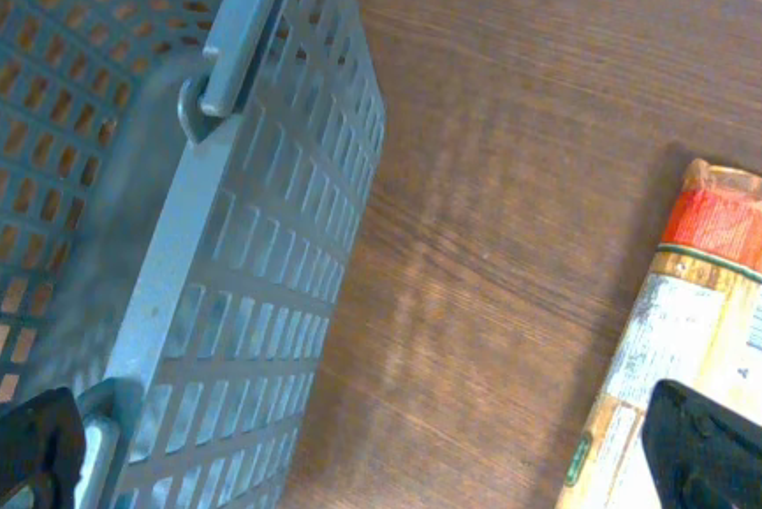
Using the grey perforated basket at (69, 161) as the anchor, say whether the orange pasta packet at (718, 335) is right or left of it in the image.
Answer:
right
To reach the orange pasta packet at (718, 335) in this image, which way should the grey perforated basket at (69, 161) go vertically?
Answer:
down
